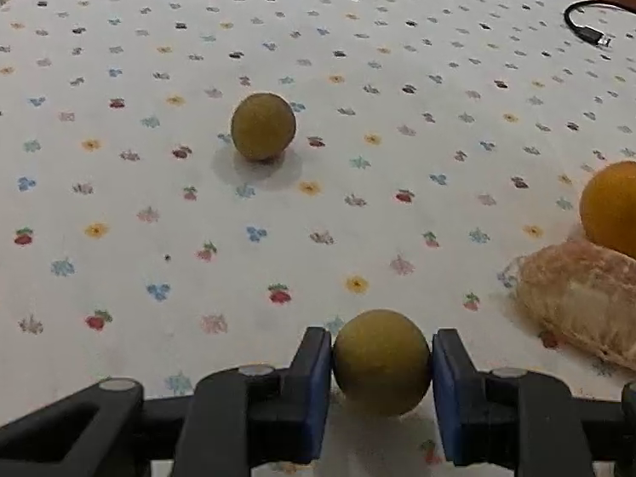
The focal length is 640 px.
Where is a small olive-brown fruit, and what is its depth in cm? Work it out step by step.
Pixel: (381, 376)
Opposite edges: (381, 309), (381, 416)
Apparent size = 416 − 309 = 107 px
Physical size ≈ 2.5 cm
Distance from the camera = focal length × physical size / apparent size = 640 × 2.5 / 107 = 15.0 cm
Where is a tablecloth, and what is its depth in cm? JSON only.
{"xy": [52, 222], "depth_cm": 19.4}
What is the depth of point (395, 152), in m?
0.269
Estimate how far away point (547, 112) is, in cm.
32.9
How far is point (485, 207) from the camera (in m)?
0.252
